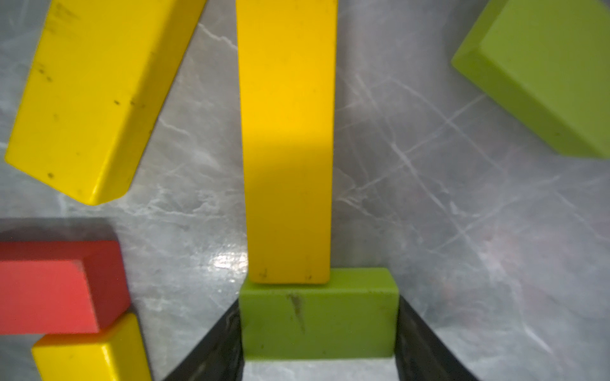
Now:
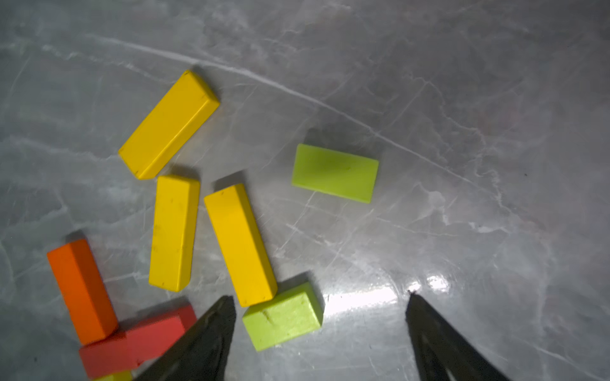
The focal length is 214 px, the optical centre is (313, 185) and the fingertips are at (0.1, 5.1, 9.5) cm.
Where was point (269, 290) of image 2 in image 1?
[328, 266]
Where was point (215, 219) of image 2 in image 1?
[248, 44]
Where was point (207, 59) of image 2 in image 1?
out of view
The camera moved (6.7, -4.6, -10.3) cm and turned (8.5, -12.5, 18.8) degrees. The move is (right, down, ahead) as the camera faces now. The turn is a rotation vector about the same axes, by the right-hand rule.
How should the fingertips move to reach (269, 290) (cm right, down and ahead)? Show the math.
Same point in image 1: (328, 266)
Lens distortion: small
Without the rotation = (328, 266) rotated by (-8.5, 12.5, -18.8) degrees = (413, 291)
Disparity in x = 413 - 269 = 144 px
Pixels from centre = 413 - 313 = 100 px
Depth = (focal length * move right - pixels from centre * move ahead) / disparity = (214 * 6.7 - 100 * (-10.3)) / 144 = (1433.8 - (-1030)) / 144 = 2463.8 / 144 = 17.1 cm
Right of the camera: about -3.5 cm
Down from the camera: about 7.8 cm
Offset = (right, down, depth) - fingertips = (-3.5, 7.8, 17.1) - (0.1, 5.1, 9.5) = (-3.6, 2.7, 7.6) cm
If I closed now, would that point be between the fingertips? no
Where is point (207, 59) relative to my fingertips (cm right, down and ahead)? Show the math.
Same point in image 1: out of view, so can't triangulate
Depth by eye: about 18.1 cm
Right of the camera: about -9.0 cm
Down from the camera: about -10.0 cm
Offset = (right, down, depth) - fingertips = (-9.0, -10.0, 18.1) - (0.1, 5.1, 9.5) = (-9.1, -15.1, 8.6) cm
If I closed now, would that point be between the fingertips? no
